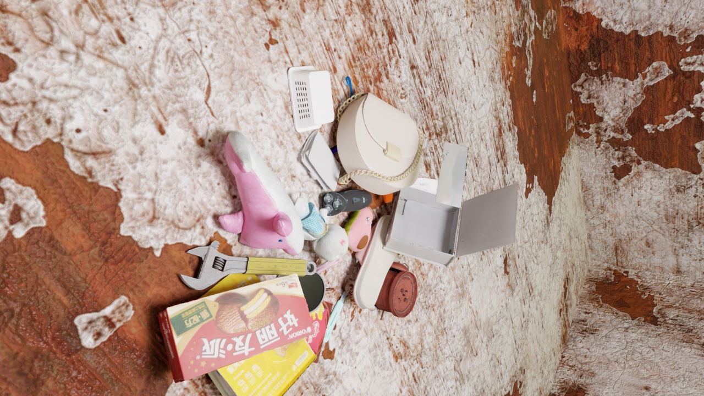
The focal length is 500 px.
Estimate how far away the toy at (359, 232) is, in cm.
117.2
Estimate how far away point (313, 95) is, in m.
0.995
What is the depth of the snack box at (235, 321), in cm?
83.6
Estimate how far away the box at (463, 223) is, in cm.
118.0
